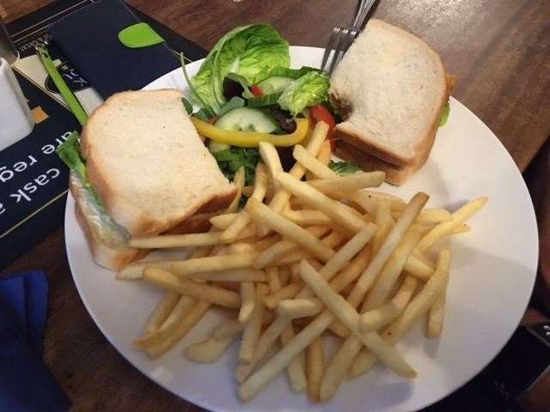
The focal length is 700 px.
the pile of french fries camera range ... 13.7 inches
the yellow pepper ring depth (from camera) ... 17.7 inches
the sandwich half seen at <142, 175> camera depth ... 16.3 inches
distance from camera to the point at <94, 132> ... 16.9 inches
the point at <125, 206> depth from viewpoint ... 15.5 inches
